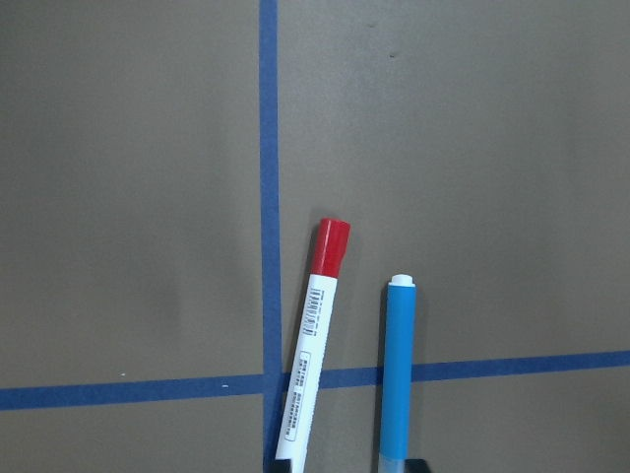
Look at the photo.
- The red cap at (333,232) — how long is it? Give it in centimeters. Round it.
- 3 cm.
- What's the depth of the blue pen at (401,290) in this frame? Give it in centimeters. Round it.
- 25 cm.
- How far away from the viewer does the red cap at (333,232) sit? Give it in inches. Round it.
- 10 in.
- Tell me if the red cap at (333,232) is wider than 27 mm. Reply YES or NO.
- NO.
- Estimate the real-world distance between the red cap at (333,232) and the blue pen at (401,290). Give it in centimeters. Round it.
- 5 cm.
